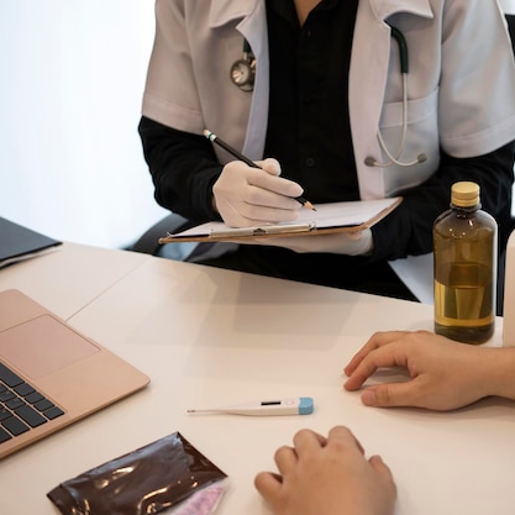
Let me know the depth of the white paper on clipboard. Roughly is fine.
5 feet

What's the distance between the digital thermometer near 266,408 and the amber glass bottle near 464,268? Roughly is fine.
1 foot

what depth is the digital thermometer at
Roughly is fine.
4 feet

Camera-to-amber glass bottle near 464,268 range? Roughly is fine.
5 feet

So which is further, pixel 78,411 or pixel 331,104?
pixel 331,104

How far is pixel 193,6 from where the picture was taken? Roughly is fine.
6 feet

How far into the scene is pixel 99,394, counting from the camera? Roughly is fine.
5 feet

